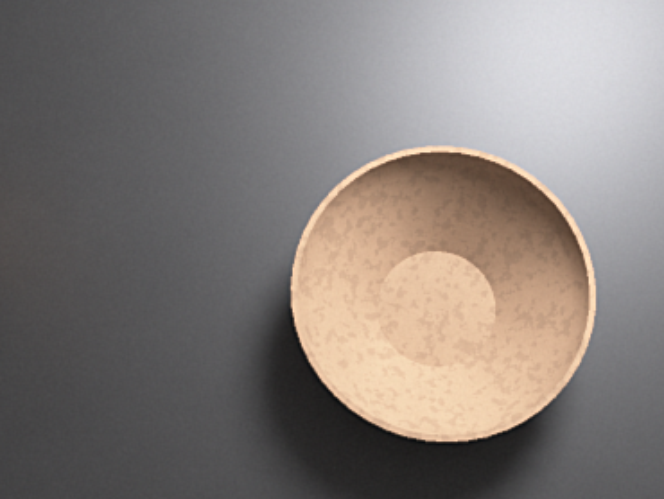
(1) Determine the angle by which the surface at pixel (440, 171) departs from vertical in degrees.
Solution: Approximately 39°.
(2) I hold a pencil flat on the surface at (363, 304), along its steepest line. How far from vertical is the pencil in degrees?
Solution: Approximately 53°.
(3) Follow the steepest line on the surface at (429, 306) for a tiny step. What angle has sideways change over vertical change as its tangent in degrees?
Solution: Approximately 90°.
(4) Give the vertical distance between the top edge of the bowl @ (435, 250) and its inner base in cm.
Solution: Approximately 3 cm.
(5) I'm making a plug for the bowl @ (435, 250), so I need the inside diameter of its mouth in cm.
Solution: Approximately 11 cm.
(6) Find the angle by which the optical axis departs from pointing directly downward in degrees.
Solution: Approximately 17°.
